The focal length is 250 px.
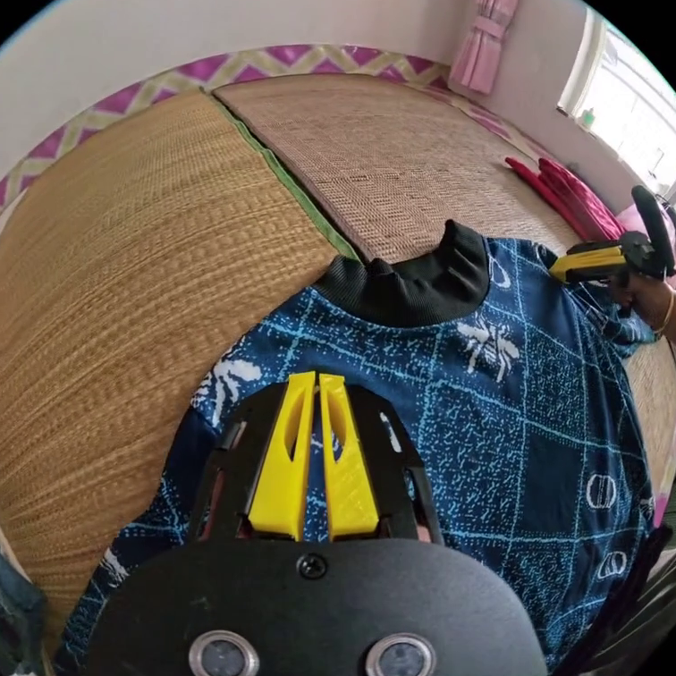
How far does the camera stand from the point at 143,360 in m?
0.182

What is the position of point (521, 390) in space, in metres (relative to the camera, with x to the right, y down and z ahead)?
(0.182, 0.045, 0.207)

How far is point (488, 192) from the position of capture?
37.6 cm

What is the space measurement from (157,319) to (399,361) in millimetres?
222

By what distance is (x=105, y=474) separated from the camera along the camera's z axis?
135 millimetres

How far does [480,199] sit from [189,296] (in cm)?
45.1

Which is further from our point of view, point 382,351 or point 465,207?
point 465,207

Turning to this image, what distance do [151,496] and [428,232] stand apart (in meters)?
0.396

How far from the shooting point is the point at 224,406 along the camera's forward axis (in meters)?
0.161

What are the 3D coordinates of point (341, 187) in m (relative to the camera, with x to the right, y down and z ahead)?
(0.007, -0.207, 0.316)

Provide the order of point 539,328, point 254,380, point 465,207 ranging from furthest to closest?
point 465,207, point 539,328, point 254,380

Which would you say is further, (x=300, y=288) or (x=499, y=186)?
(x=499, y=186)

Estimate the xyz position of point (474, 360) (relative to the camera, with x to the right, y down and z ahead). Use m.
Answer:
(0.125, 0.018, 0.212)

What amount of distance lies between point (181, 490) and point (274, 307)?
165 millimetres

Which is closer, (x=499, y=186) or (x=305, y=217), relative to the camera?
(x=305, y=217)

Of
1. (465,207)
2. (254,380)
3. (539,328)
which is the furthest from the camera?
(465,207)

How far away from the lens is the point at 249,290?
0.221 metres

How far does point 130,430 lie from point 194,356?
88mm

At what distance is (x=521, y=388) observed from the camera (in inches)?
8.19

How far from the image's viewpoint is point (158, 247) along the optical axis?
24.0 cm

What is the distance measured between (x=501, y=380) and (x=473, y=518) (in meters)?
0.126

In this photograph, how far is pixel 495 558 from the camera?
0.133m

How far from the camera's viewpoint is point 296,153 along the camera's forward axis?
1.170 feet
